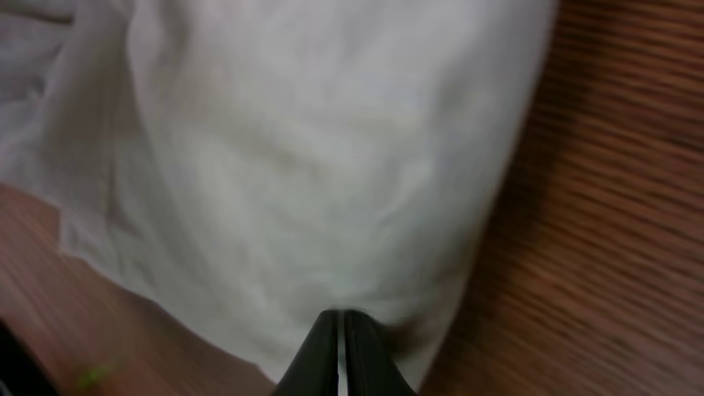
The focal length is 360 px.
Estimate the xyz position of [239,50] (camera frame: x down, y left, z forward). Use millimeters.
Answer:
(-52, 39, 126)

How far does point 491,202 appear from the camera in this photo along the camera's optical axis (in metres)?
0.094

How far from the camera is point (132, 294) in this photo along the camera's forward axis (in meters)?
0.214

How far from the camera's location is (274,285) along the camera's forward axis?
13.9 centimetres

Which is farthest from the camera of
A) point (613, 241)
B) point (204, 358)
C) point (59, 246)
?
point (59, 246)

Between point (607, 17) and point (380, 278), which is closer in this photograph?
point (607, 17)

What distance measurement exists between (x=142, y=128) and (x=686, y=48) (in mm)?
190

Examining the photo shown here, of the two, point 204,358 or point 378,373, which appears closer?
point 378,373

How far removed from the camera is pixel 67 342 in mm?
301

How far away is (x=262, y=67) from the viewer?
0.122 m

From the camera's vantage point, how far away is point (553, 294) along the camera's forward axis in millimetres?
90

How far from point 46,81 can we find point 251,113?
0.165 m

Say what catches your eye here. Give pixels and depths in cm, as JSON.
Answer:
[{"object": "white fabric", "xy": [308, 154], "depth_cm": 11.8}]

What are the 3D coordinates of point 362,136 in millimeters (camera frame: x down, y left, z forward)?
(-18, -4, 106)

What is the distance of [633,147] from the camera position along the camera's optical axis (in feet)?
0.247

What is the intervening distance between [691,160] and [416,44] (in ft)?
0.211

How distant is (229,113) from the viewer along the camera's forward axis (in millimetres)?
134

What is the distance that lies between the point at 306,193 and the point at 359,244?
0.025 meters
